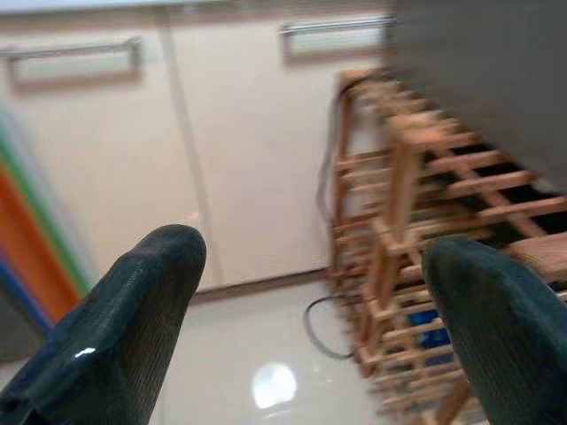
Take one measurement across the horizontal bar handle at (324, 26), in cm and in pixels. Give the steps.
Physical span ≈ 20.0 cm
Opposite edges: (280, 30), (395, 21)
Apparent span = √((395 − 280)² + (30 − 21)²) = 115 px
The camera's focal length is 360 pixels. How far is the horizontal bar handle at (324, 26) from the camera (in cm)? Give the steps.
Depth = focal length × physical span ÷ apparent span = 360 × 20.0 ÷ 115 = 62.6 cm
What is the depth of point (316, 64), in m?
0.651
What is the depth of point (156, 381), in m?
0.075
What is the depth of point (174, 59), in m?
0.603
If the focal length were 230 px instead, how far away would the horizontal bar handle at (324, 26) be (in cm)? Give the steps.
Depth = focal length × physical span ÷ apparent span = 230 × 20.0 ÷ 115 = 40.0 cm
